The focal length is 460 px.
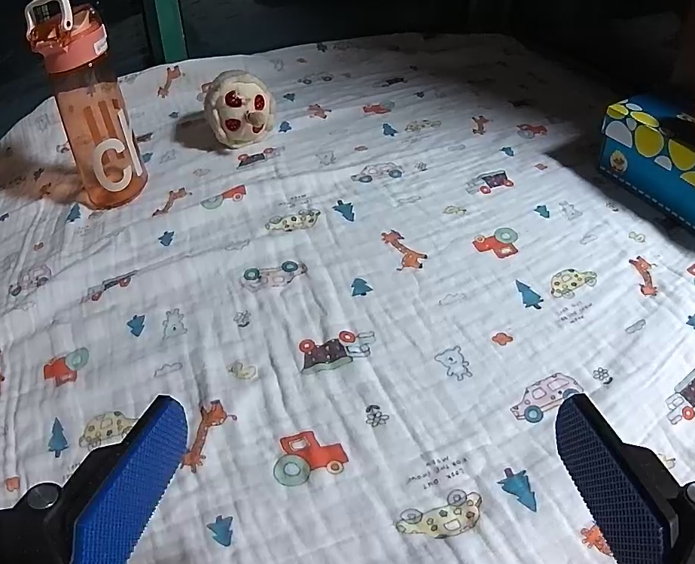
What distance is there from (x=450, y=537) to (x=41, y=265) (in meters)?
0.435

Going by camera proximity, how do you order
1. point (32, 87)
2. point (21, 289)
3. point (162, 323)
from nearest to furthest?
point (162, 323)
point (21, 289)
point (32, 87)

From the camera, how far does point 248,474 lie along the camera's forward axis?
258 millimetres

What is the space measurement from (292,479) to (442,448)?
3.61 inches

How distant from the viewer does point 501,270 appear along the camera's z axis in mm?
367

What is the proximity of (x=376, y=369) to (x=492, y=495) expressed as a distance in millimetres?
115

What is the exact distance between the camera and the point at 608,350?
30.3 cm

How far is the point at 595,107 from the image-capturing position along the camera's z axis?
0.586 meters

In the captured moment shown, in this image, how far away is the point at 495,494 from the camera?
24.0cm

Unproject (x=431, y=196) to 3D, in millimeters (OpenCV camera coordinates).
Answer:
(81, -83, 440)

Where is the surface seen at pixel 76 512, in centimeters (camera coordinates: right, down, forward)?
(-4.9, 4.1, 6.5)

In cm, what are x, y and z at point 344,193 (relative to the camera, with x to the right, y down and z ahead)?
(-0.3, -8.7, 45.0)

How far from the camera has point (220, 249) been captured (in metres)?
0.396

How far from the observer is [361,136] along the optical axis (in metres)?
0.528

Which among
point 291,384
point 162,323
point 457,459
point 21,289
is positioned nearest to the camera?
point 457,459

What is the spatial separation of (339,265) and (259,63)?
444 millimetres

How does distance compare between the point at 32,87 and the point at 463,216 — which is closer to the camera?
the point at 463,216

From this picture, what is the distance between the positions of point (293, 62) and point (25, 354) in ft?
1.879

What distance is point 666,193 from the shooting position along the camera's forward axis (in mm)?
393

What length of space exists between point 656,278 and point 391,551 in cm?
31.8

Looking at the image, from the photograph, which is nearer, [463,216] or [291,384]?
[291,384]

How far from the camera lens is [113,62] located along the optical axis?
0.556 metres

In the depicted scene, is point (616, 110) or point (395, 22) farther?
point (395, 22)
